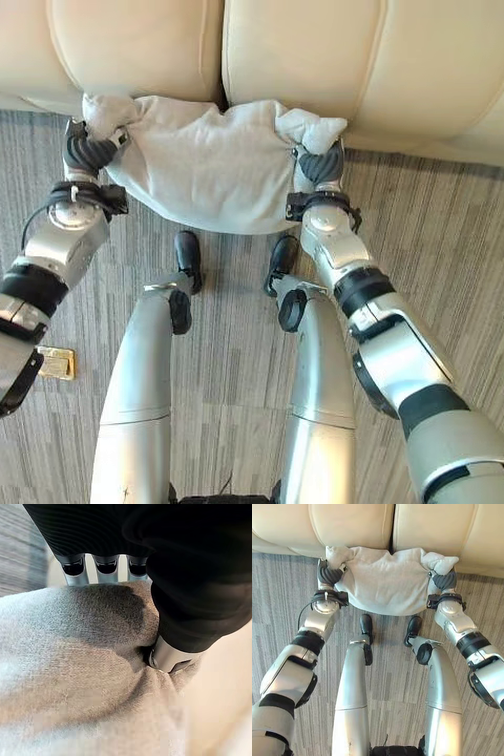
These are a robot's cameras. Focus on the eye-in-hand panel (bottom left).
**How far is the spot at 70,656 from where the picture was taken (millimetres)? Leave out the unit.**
70

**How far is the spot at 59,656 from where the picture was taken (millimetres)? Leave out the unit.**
69

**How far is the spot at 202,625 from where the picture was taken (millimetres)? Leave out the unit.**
51

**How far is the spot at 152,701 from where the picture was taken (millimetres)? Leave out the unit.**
89

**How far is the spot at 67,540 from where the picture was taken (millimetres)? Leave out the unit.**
71

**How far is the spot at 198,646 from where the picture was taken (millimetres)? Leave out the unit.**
64

